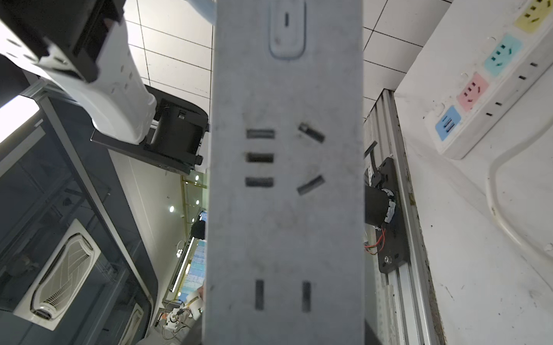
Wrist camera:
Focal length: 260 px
Query: Depth estimate for the point at (50,188), please. Use millimeters.
Result: 2623 millimetres.
Query: Guess how far the point at (434,251) is from the lens. Use millimeters.
Result: 338 millimetres, roughly.
Query: Give me the depth of the point at (324,275). Use millimeters.
Result: It's about 71 millimetres away.
